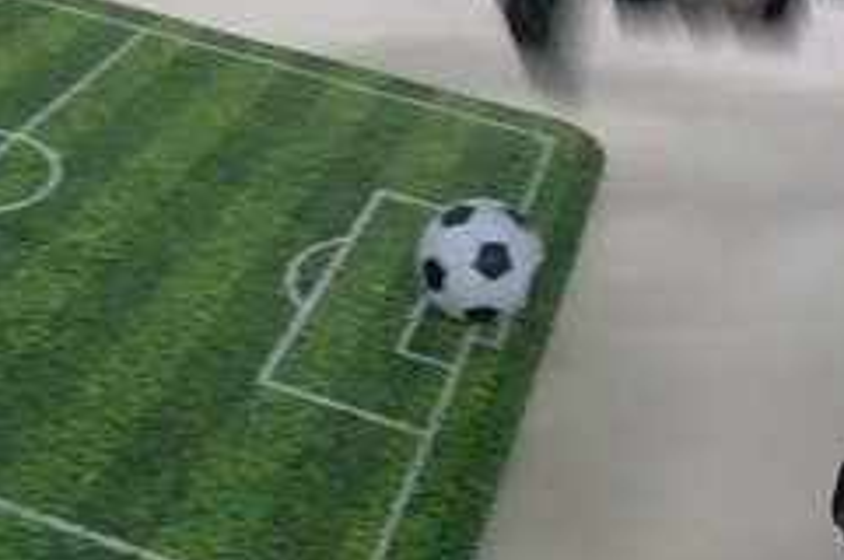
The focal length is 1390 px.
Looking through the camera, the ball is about 24.4 centimeters away.
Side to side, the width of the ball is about 2.1 centimeters.
